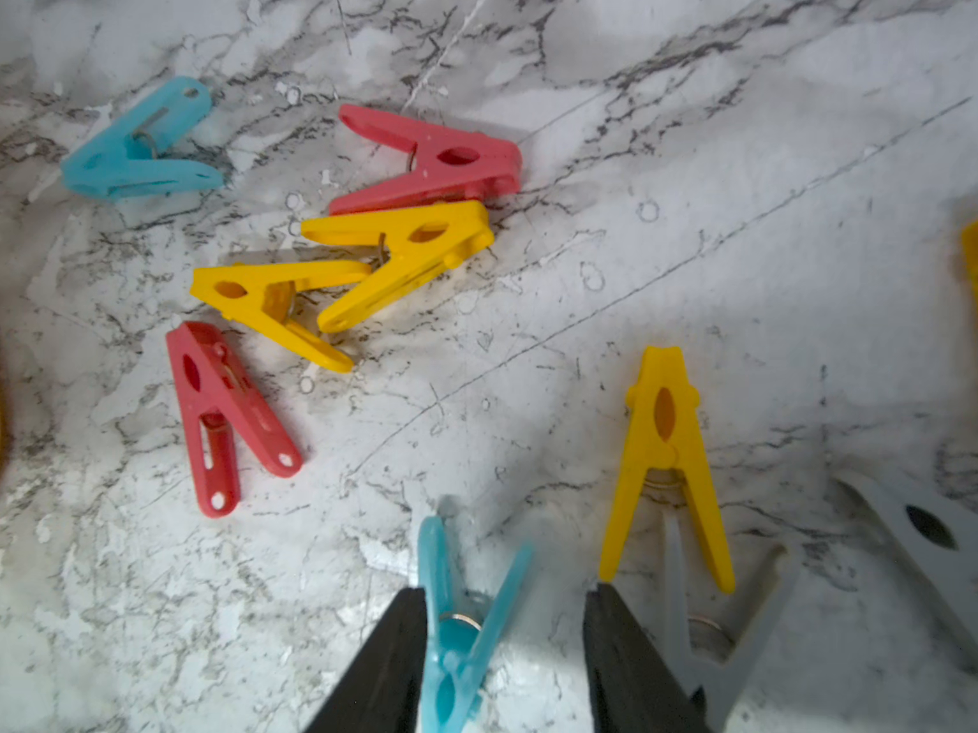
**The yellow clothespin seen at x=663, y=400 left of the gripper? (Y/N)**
N.

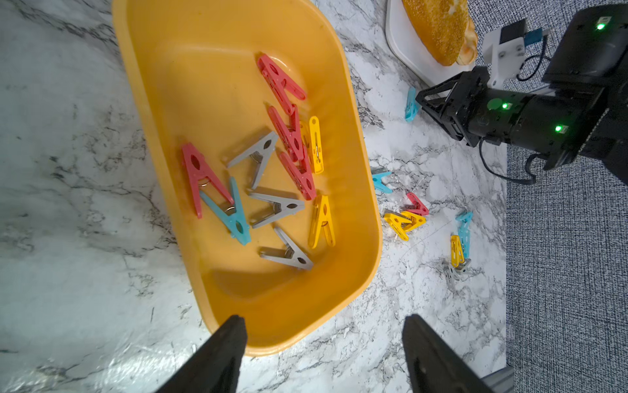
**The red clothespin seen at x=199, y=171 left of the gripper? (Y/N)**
Y.

